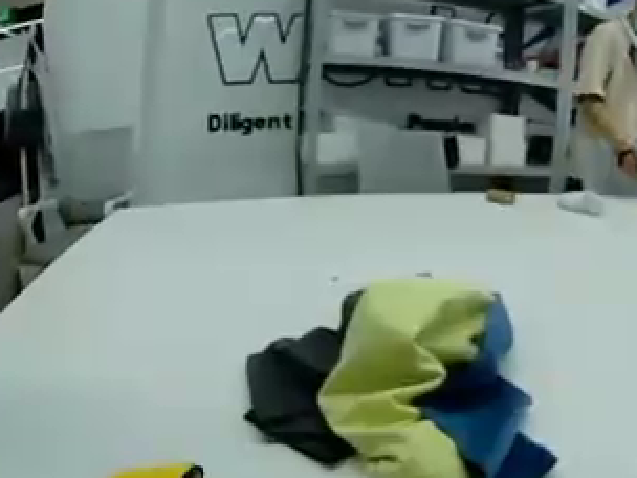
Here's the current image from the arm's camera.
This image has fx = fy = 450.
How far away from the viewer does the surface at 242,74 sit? about 258.4 centimetres
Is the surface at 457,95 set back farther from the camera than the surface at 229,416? yes
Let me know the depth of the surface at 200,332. about 45.7 centimetres
